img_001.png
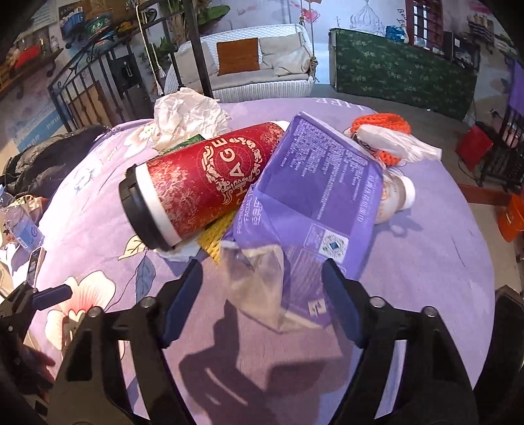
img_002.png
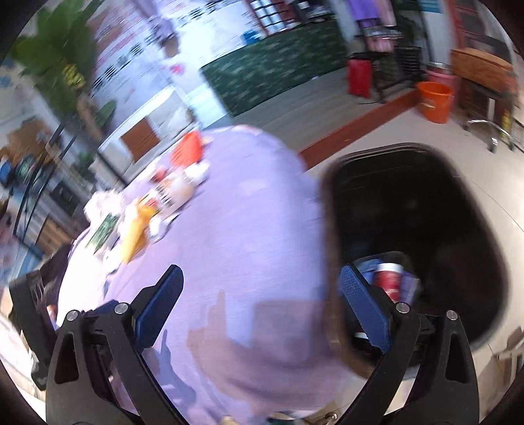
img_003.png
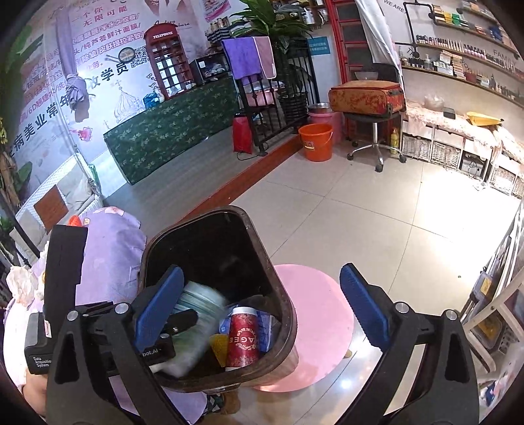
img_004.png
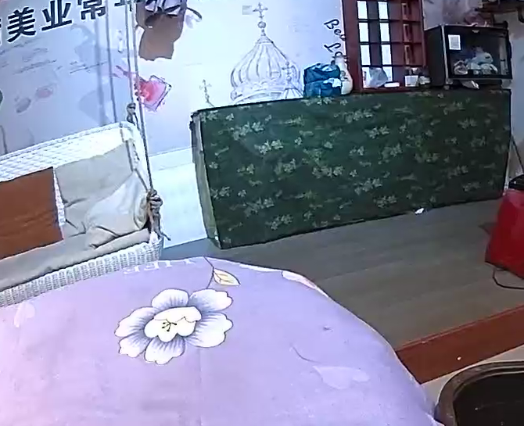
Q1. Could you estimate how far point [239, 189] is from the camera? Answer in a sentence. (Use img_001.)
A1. Relative to the camera, point [239, 189] sits at a depth of 183 millimeters.

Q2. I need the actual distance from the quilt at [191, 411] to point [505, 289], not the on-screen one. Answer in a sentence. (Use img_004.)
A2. Measured in 3D, the distance from the quilt at [191, 411] to point [505, 289] is 1509 millimeters.

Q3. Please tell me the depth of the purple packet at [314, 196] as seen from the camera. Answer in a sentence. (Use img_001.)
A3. Measured from the camera, the purple packet at [314, 196] is 163 millimeters away.

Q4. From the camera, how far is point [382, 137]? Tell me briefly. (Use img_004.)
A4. The photo places point [382, 137] at a depth of 2617 millimeters.

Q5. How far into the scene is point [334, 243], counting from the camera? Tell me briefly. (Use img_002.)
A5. The distance from the camera to point [334, 243] is 198 millimeters.

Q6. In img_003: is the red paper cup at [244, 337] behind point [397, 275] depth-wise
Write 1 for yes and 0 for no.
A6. 0

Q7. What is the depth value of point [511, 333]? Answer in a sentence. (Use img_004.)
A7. From where the picture was taken, point [511, 333] is about 1390 millimeters away.

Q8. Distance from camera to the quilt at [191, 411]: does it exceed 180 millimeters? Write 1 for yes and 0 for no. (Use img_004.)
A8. 1

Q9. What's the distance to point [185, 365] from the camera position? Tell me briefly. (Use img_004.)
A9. The photo places point [185, 365] at a depth of 418 millimeters.

